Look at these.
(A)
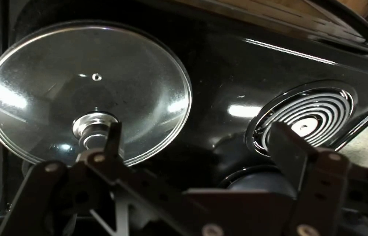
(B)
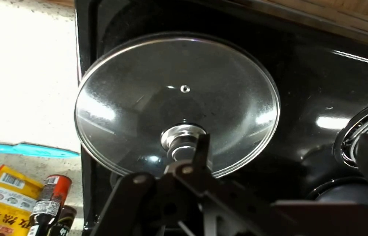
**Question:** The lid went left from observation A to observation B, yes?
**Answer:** No

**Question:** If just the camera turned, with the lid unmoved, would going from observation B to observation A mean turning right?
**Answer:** Yes

